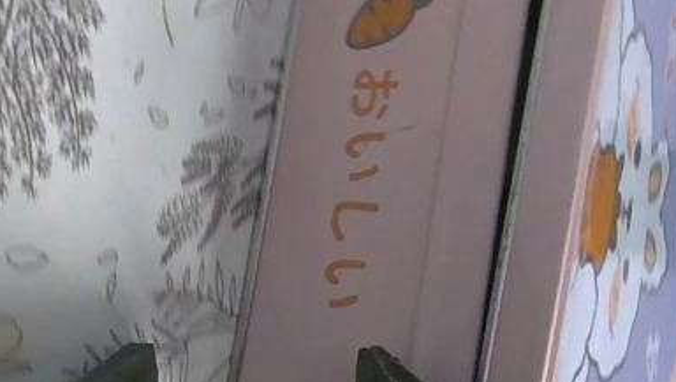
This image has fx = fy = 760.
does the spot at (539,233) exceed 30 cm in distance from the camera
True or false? False.
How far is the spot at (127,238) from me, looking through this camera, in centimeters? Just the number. 14.3
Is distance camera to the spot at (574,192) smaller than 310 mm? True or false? True.
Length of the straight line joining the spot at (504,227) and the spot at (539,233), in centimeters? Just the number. 0.6
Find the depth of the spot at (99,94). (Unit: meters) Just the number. 0.137
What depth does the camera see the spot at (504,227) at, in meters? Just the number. 0.146
